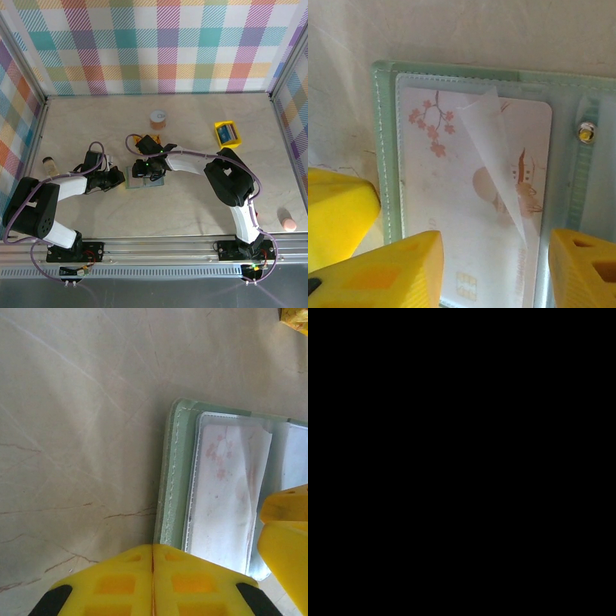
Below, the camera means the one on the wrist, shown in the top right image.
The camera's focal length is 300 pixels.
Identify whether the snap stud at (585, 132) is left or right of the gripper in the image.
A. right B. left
A
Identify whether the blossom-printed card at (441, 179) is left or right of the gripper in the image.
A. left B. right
A
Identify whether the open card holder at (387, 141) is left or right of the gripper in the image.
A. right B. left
B
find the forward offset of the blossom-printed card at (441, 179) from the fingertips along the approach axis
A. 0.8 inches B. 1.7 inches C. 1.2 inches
A
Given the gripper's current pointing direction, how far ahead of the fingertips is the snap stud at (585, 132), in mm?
6 millimeters.
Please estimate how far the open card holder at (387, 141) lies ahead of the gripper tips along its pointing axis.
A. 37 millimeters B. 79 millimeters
A
